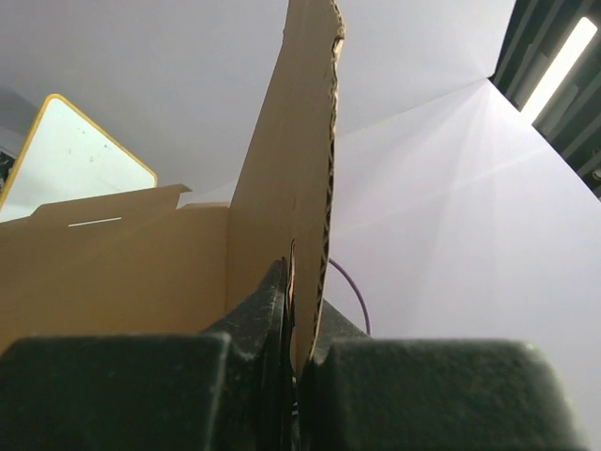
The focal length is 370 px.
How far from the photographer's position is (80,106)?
602 millimetres

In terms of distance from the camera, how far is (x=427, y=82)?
32.90 inches

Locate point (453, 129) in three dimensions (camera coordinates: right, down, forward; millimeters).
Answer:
(372, -230, 853)

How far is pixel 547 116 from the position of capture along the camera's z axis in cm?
255.3

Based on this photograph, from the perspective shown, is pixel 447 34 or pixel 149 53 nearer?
pixel 149 53

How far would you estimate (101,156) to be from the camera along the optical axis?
622 millimetres

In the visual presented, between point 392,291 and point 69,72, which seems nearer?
point 69,72

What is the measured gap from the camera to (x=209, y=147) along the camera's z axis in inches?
32.31

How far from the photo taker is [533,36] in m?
2.38

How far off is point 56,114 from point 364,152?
631 mm

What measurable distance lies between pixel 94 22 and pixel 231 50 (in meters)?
0.21

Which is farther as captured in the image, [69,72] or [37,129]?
[69,72]

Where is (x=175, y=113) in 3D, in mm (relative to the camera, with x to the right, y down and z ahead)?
(-226, -219, 699)

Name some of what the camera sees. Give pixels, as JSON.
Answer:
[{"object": "paper box", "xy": [282, 188]}]

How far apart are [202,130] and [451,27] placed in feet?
1.76

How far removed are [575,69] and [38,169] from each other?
2.79m

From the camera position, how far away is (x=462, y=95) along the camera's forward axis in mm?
880

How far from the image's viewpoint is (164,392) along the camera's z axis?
31 mm
